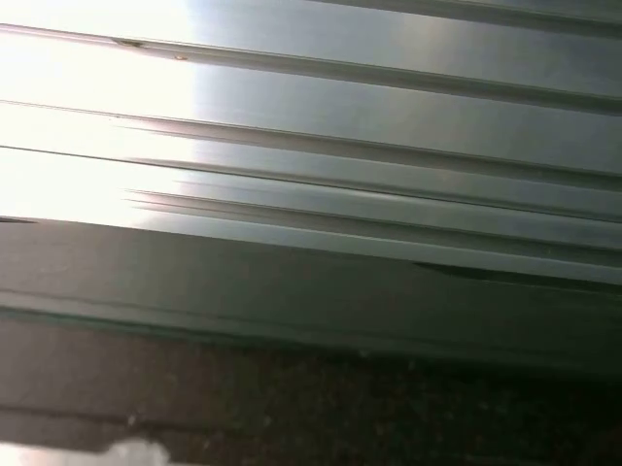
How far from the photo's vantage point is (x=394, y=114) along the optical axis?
0.656 ft

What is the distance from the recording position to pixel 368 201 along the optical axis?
0.213 metres

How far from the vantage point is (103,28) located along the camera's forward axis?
194mm

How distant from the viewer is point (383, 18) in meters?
0.195

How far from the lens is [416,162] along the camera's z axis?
0.203 m

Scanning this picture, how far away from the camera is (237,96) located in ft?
0.655

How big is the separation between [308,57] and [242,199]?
82 millimetres

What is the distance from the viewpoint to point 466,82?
197mm

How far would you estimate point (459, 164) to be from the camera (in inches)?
8.00

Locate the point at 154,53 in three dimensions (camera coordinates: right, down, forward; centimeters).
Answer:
(-8.2, -9.6, 19.8)

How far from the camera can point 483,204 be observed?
210 millimetres

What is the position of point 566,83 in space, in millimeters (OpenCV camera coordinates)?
(132, -80, 197)

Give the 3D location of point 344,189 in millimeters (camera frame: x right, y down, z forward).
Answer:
(18, -26, 209)

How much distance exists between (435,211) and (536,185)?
55 mm

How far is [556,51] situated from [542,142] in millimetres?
46

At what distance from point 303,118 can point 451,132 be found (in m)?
0.077

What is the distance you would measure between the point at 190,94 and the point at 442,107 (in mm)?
132

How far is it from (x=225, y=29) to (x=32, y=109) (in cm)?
11.1
